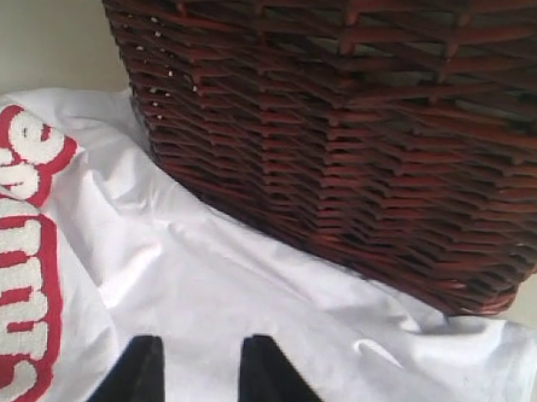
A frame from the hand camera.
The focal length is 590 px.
* **tool-frame move to the basket near 377,104:** Right: 78 millimeters, then up: 27 millimeters, then forward: 159 millimeters.
